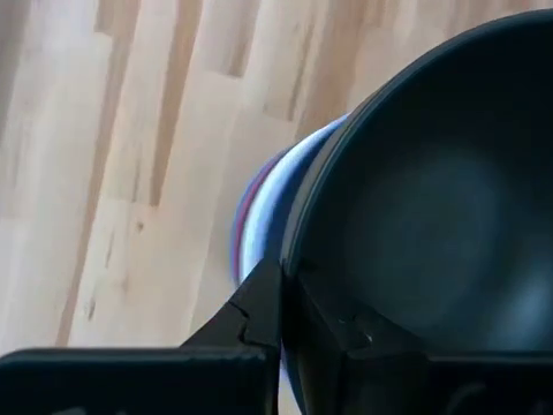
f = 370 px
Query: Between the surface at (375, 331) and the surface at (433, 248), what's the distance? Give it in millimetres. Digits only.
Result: 95
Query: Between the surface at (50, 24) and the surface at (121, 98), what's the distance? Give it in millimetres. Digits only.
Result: 70
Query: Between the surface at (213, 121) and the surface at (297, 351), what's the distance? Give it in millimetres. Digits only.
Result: 234
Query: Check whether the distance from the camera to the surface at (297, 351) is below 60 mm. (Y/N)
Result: N
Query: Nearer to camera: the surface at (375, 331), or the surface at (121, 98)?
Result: surface at (375, 331)
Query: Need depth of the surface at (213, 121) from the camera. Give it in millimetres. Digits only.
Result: 294
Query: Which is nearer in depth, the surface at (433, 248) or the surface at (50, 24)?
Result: surface at (433, 248)
